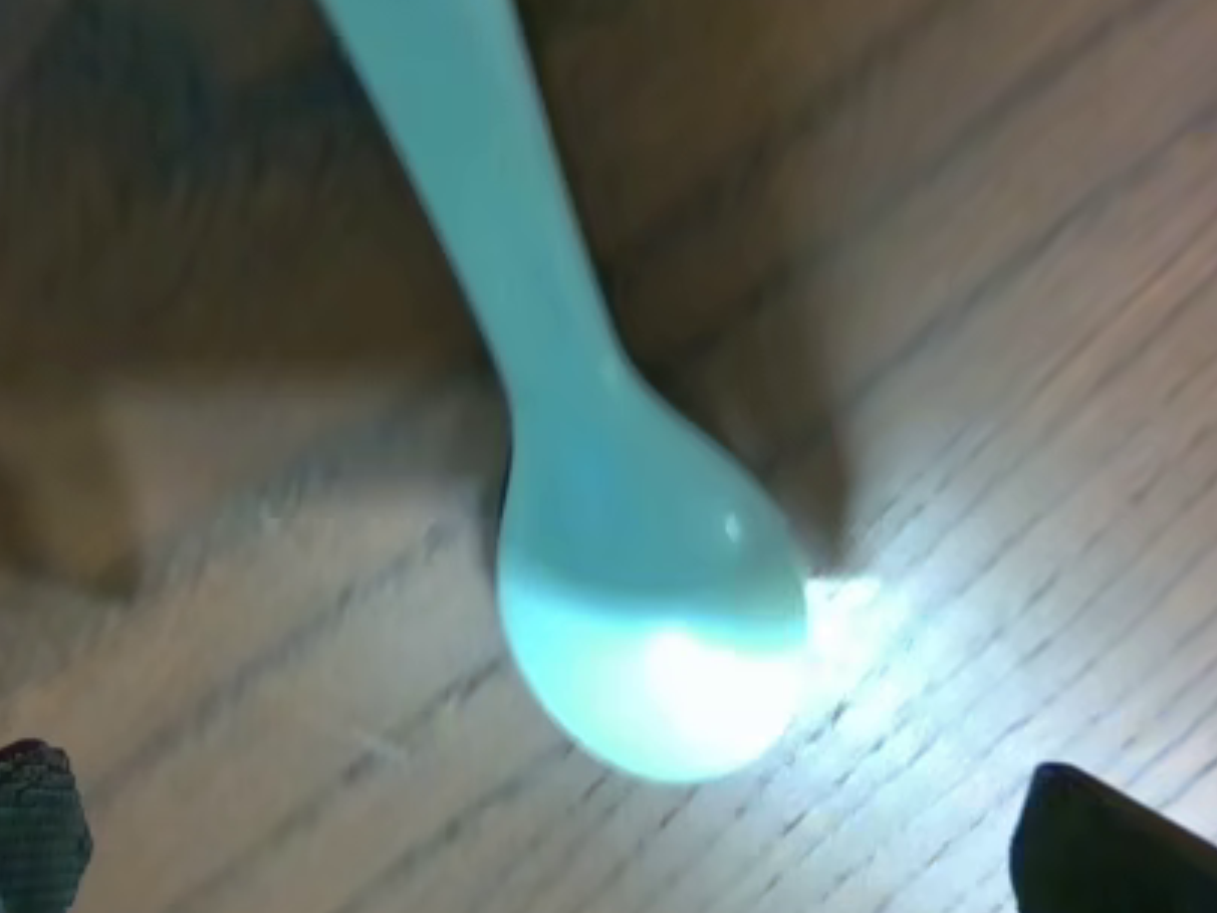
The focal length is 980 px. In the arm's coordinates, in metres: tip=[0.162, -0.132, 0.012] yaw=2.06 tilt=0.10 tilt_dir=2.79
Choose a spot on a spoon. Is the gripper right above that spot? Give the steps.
Spoon: at (646, 552)
Spot straight below the gripper: (515, 678)
Error right in the picture ~ 0.014 m
Error up in the picture ~ 0.022 m
Picture right, in the arm's axes = (cos(yaw), sin(yaw)) = (cos(2.06), sin(2.06)) = (-0.470, 0.883)
Picture up, in the arm's axes = (-sin(yaw), cos(yaw)) = (-0.883, -0.470)
Move = error right * picture right + error up * picture up = 0.014 * (-0.470, 0.883) + 0.022 * (-0.883, -0.470) = (-0.026, 0.002) m
New position = tip + move = (0.162, -0.132) + (-0.026, 0.002) = (0.136, -0.130) m
Length of the move = sqrt((-0.026)**2 + 0.002**2) = 0.026 m
Lined up (within 0.02 m)? 0.026 >= 0.02, so no
